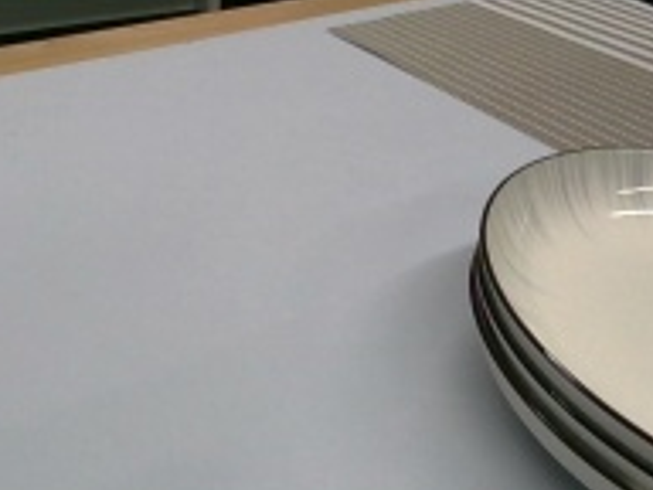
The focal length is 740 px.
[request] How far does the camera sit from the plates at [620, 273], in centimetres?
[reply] 29.7 centimetres
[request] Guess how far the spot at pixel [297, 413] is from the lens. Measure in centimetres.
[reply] 23.9 centimetres
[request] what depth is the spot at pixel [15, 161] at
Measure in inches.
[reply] 13.6 inches
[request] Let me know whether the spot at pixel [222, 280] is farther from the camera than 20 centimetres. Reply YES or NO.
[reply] YES
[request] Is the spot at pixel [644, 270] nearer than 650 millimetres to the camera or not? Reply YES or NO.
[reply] YES
